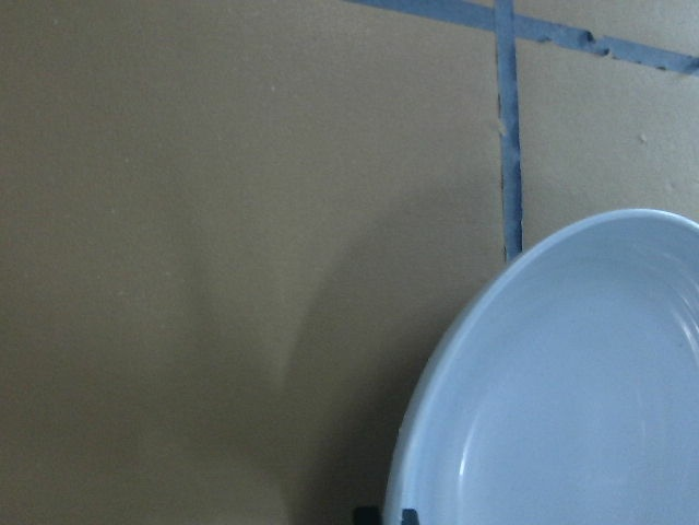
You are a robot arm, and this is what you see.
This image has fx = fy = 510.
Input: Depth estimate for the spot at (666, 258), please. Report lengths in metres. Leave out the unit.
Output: 0.199
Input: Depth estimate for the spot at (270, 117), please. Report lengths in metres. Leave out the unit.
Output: 0.166
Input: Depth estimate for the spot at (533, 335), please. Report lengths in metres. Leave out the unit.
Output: 0.188
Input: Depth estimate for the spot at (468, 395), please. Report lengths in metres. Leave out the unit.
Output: 0.178
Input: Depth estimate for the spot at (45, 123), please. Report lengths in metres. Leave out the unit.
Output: 0.141
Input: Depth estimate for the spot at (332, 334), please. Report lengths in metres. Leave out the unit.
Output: 0.172
